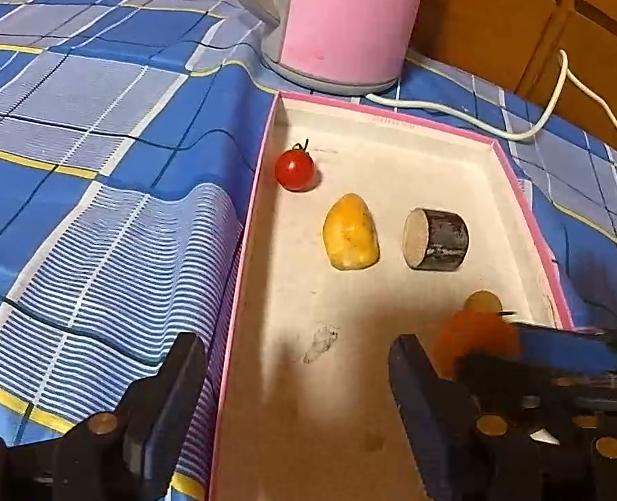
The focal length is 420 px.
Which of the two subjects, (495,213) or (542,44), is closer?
(495,213)

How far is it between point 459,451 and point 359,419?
11.9 centimetres

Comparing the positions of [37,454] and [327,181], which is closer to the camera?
[37,454]

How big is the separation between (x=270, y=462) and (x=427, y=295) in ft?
0.427

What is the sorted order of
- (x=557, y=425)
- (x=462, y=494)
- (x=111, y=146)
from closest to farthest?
(x=462, y=494)
(x=557, y=425)
(x=111, y=146)

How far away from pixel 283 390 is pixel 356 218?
10.0 cm

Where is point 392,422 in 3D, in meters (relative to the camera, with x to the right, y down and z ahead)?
(0.040, 0.082, 0.186)

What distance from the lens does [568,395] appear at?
0.359 ft

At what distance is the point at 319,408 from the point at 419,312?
0.268 ft

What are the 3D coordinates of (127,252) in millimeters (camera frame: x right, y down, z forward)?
(-100, 2, 219)

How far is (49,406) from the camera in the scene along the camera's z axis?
0.506 ft

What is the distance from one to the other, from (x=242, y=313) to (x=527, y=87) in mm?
503

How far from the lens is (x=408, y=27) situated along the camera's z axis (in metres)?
0.343

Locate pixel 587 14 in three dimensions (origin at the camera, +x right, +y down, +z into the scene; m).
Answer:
(0.361, -0.295, 0.388)

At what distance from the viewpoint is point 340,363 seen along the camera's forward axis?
0.660 feet

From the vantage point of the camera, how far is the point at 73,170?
252 millimetres

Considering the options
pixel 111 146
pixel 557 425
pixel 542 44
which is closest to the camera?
pixel 557 425

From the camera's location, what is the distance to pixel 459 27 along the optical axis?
0.458m

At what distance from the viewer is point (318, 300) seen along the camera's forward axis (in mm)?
223

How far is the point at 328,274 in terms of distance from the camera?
23.4cm

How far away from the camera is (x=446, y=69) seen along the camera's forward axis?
18.01 inches

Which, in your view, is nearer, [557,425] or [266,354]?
[557,425]

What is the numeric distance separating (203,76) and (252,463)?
0.318 meters
